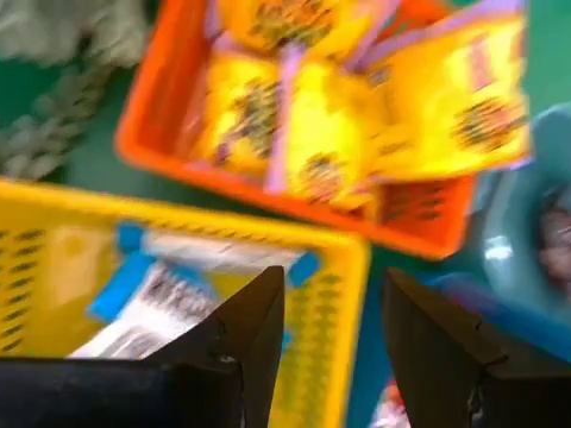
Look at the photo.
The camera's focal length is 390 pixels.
The yellow tray at (43, 238) lies at roughly 179 mm from the camera.
Of the two, point (198, 308) and point (86, 200), the farther is point (198, 308).
Point (169, 303) and point (173, 366) differ in depth, and the closer of them is point (173, 366).
From the lens, point (169, 25) is about 148 mm away.
